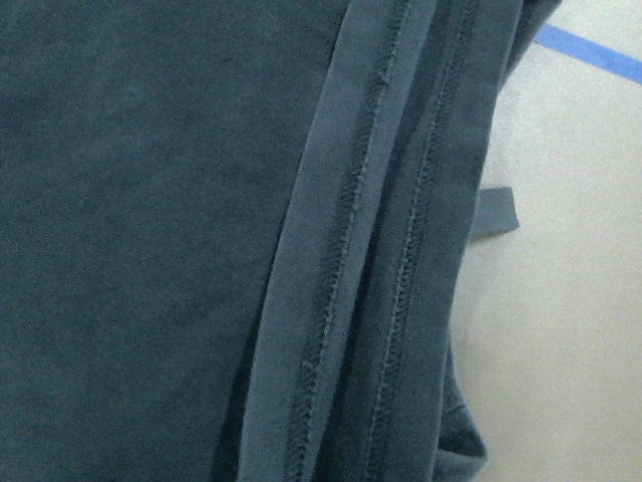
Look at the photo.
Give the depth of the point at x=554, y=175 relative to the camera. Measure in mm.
183 mm
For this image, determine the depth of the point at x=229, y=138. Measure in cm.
16 cm
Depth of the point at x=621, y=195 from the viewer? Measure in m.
0.18 m
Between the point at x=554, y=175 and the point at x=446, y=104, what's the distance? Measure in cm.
5 cm
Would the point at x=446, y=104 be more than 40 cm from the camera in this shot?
Nope
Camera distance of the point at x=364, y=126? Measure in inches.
7 in
